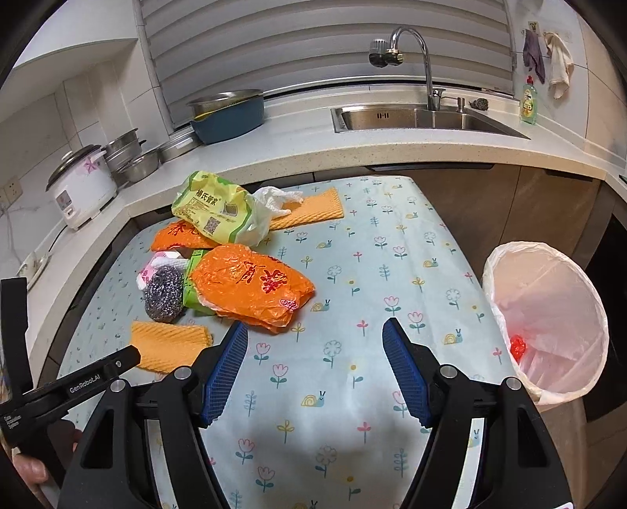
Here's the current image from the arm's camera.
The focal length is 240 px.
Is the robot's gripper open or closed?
Open
From the camera, how far is the orange bag at pixel [250, 292]?
That's 22.9 centimeters.
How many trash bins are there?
There is one trash bin.
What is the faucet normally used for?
It is used to supply running water for washing and rinsing.
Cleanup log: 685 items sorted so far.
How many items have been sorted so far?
So far, 685 items have been sorted.
